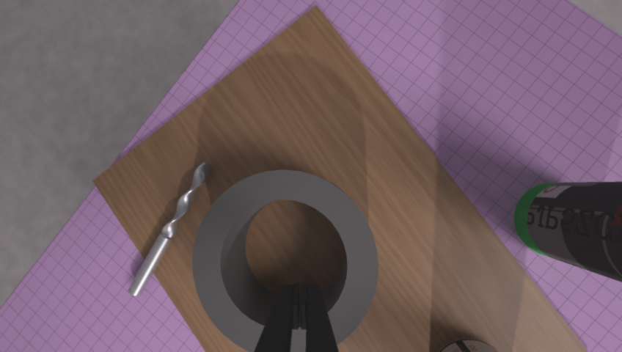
| gripper centering move for point (453, 302) | 10.5 cm to the right, 5.8 cm down |
| point (595, 334) in-plane TCP correction | 19.9 cm to the right, 7.4 cm down |
| distance, fingertips to the roll of tape at pixel (235, 276) | 8.5 cm |
